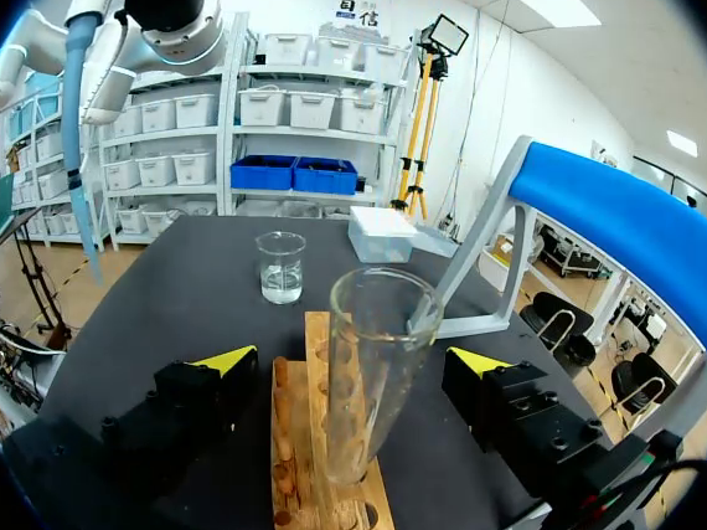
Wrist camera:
What distance is the spot at <158, 209> from the camera at?
a. 1.0 m
b. 1.6 m
c. 2.7 m
d. 4.4 m
=> b
The spot at <294, 206> and the spot at <149, 338>: distance?
a. 1.2 m
b. 1.9 m
=> b
I need to know: is the spot at <294, 206> over 0.82 m from the camera?
a. No
b. Yes
=> b
Given the spot at <485, 266> and the spot at <149, 338>, return the one farther from the camera.
a. the spot at <149, 338>
b. the spot at <485, 266>
=> b
Give me the depth of the spot at <227, 117>.
a. 4.0 m
b. 1.9 m
c. 1.3 m
d. 2.8 m
=> c
What's the depth of the spot at <574, 297> in this frame?
a. 0.4 m
b. 1.1 m
c. 0.7 m
d. 2.0 m
=> d
